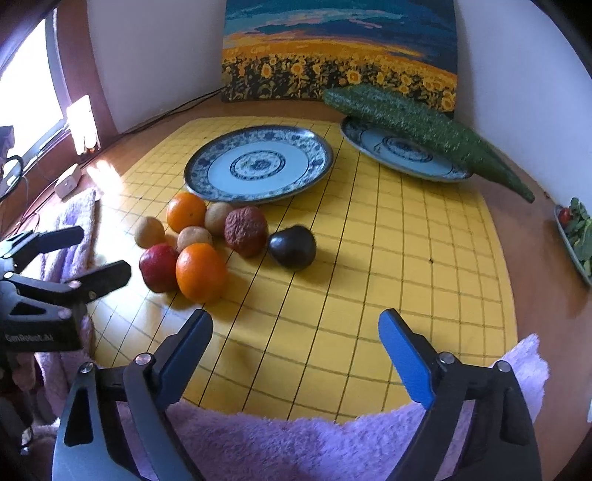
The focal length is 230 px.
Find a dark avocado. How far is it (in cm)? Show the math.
Position in the image: (292, 247)
Endpoints: (270, 256), (315, 241)
Size in pixels = sqrt((315 - 270)^2 + (256 - 241)^2) = 47 px
Real size: about 2.8 cm
Distance = focal length * real size / size in pixels = 230 * 2.8 / 47 = 13.7 cm
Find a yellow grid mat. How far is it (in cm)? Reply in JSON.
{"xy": [388, 281], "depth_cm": 14.0}
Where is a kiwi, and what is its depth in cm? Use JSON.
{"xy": [194, 239], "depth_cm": 13.7}
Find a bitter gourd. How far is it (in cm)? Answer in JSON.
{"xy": [417, 122], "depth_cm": 20.0}
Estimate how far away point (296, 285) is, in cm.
14.1
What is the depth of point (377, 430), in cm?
8.0
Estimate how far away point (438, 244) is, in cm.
15.7
